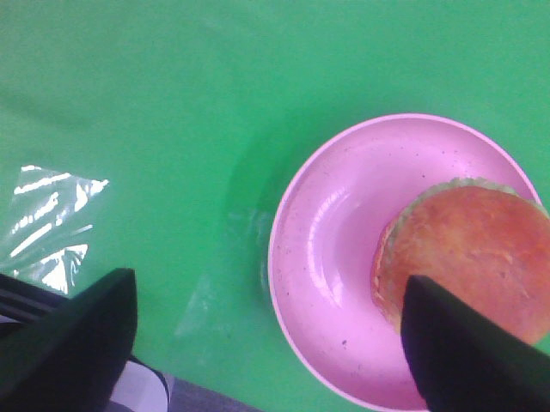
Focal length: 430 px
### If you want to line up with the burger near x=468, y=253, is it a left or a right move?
Right

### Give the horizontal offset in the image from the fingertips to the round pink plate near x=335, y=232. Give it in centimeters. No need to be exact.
Right: 5 centimeters

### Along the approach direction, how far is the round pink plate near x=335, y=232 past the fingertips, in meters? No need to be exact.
0.18 meters

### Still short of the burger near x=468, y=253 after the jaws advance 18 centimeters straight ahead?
No

